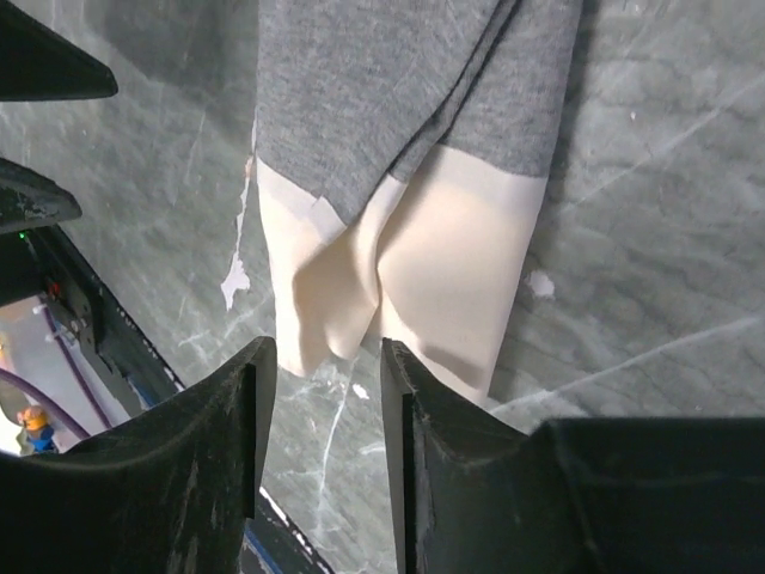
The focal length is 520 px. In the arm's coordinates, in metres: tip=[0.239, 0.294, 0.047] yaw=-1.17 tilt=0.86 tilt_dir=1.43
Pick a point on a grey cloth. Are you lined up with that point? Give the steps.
Grey cloth: pixel (393, 77)
Spot straight below the gripper: (389, 316)
Error right in the picture ≈ 0.000 m
Error up in the picture ≈ 0.072 m
Picture right, in the arm's axes = (cos(yaw), sin(yaw)) = (cos(-1.17), sin(-1.17)) = (0.390, -0.921)
Picture up, in the arm's axes = (-sin(yaw), cos(yaw)) = (0.921, 0.390)
Move = error right × picture right + error up × picture up = 0.000 × (0.390, -0.921) + 0.072 × (0.921, 0.390) = (0.066, 0.028) m
New position = tip + move = (0.239, 0.294) + (0.066, 0.028) = (0.305, 0.322) m
Distance to move = √(0.066² + 0.028²) = 0.072 m
Lined up (within 0.02 m)? 0.072 ≥ 0.02, so no
